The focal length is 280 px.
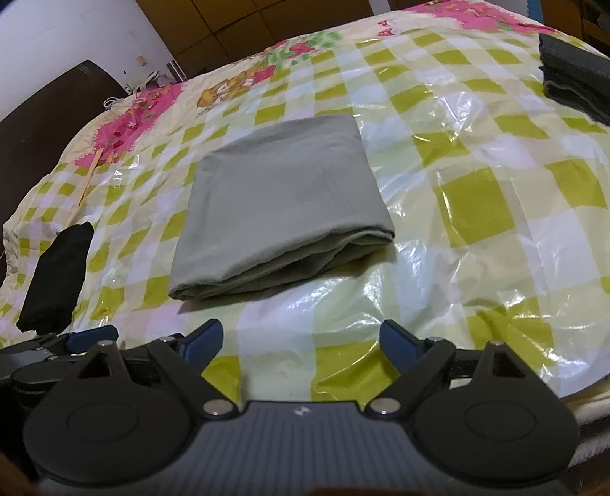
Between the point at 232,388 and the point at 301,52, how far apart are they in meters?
0.885

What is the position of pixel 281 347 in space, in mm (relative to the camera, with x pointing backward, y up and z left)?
(-175, -59, 11)

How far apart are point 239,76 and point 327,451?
3.271 ft

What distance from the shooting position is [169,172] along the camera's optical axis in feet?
1.612

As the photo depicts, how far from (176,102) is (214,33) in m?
1.468

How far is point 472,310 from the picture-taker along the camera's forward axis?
6.19 inches

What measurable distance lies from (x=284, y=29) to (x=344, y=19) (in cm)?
48.3

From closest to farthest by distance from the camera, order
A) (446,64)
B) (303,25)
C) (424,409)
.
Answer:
(424,409)
(446,64)
(303,25)

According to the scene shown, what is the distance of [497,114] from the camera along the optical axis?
23.6 centimetres

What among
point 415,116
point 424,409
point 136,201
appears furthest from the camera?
point 136,201

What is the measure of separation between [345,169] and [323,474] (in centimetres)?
22.6

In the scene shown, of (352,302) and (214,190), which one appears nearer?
(352,302)

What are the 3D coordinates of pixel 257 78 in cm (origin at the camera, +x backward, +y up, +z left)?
(-65.9, 48.2, 11.2)

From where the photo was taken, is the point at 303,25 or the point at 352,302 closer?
the point at 352,302

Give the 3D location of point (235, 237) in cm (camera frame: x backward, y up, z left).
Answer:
(-23.4, 1.5, 5.3)

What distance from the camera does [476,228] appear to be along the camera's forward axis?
180 mm

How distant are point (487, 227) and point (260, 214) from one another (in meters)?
0.187

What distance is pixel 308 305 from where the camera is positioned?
0.615 feet

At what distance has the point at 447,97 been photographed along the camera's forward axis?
27.6cm

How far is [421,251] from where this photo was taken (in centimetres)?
18.7

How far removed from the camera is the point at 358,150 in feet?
0.829

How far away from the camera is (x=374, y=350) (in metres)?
0.156
